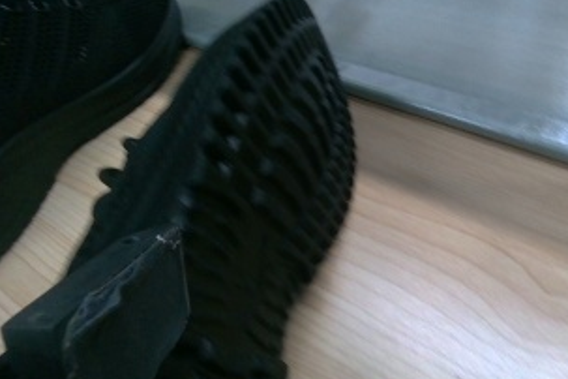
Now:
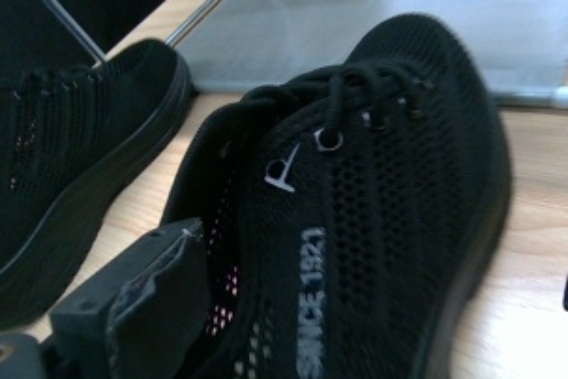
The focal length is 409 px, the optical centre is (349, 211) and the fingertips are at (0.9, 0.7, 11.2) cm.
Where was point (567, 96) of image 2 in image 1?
out of view
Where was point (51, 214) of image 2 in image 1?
out of view
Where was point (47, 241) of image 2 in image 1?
out of view
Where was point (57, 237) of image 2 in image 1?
[1, 192]
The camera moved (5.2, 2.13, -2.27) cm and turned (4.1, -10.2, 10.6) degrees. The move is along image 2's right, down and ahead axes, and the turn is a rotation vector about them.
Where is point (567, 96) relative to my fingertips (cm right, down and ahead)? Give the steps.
Match in image 1: out of view, so can't triangulate
Depth ~ 20.7 cm
Right of the camera = (x - centre x) * depth / focal length = (567 - 349) * 20.7 / 409 = 11.0 cm
Down from the camera = (y - centre y) * depth / focal length = (96 - 211) * 20.7 / 409 = -5.8 cm
From the fingertips = (right, down, depth) - fingertips = (11.0, -5.8, 20.7) - (0.9, 0.7, 11.2) = (10.1, -6.5, 9.5) cm
Would the fingertips close on that exact spot? no
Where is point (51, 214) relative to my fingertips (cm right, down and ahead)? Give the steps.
Match in image 1: out of view, so can't triangulate
Depth ~ 27.5 cm
Right of the camera ~ -20.3 cm
Down from the camera ~ 0.2 cm
From the fingertips = (right, down, depth) - fingertips = (-20.3, 0.2, 27.5) - (0.9, 0.7, 11.2) = (-21.2, -0.5, 16.3) cm
Would the fingertips close on that exact spot? no
